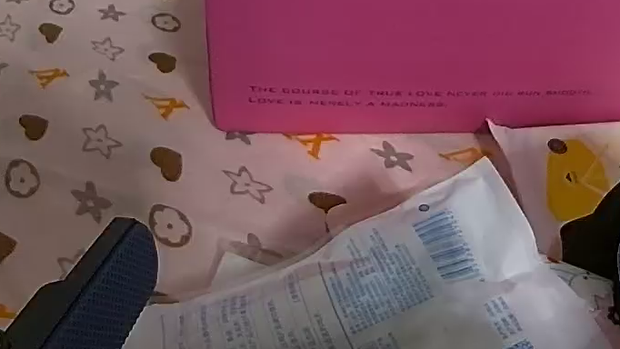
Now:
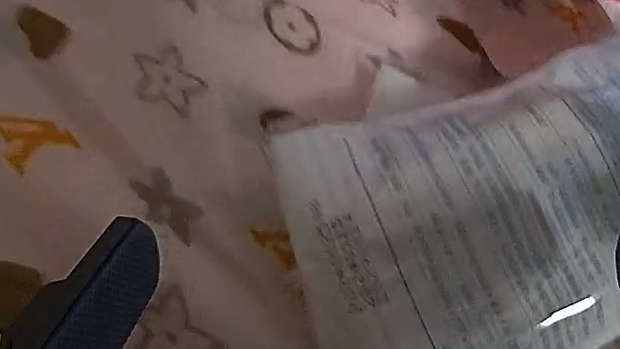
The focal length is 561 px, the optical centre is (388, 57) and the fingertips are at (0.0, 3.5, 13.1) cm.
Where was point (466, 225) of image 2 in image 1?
out of view
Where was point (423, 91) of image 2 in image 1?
[251, 269]
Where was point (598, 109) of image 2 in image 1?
[347, 282]
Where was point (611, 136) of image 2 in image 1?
[352, 306]
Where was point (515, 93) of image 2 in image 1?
[296, 269]
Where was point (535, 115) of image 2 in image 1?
[293, 292]
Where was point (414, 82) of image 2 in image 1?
[247, 262]
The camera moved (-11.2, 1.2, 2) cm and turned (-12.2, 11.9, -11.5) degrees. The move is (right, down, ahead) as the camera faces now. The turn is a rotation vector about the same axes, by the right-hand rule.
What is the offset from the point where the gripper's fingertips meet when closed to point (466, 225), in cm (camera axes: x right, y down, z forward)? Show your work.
Same point in image 1: out of view, so can't triangulate
Depth ~ 12.3 cm
Right of the camera = (x - centre x) * depth / focal length = (466 - 388) * 12.3 / 561 = 1.7 cm
Down from the camera = (y - centre y) * depth / focal length = (225 - 57) * 12.3 / 561 = 3.7 cm
From the fingertips = (right, down, depth) - fingertips = (1.7, 3.7, 12.3) - (0.0, 3.5, 13.1) = (1.7, 0.2, -0.8) cm
Is that point where the fingertips would close? yes
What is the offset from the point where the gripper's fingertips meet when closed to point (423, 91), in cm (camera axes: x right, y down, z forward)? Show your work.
Same point in image 1: (251, 269)
Lens distortion: significant, but it mostly cancels in the depth
Corrected for the turn = (251, 269) rotated by (12.2, -11.9, 11.5) degrees = (100, 109)
Shift in x = 100 - 423 = -323 px
Pixels from centre = 100 - 388 = -288 px
Depth = (focal length * move right - pixels from centre * move ahead) / shift = (561 * (-11.2) - (-288) * 2) / (-323) = (-6283.2 - (-576)) / (-323) = -5707.2 / (-323) = 17.7 cm
Right of the camera = (x - centre x) * depth / focal length = (423 - 388) * 17.7 / 561 = 1.1 cm
Down from the camera = (y - centre y) * depth / focal length = (91 - 57) * 17.7 / 561 = 1.1 cm
From the fingertips = (right, down, depth) - fingertips = (1.1, 1.1, 17.7) - (0.0, 3.5, 13.1) = (1.1, -2.4, 4.6) cm
Is that point where the fingertips would close? no
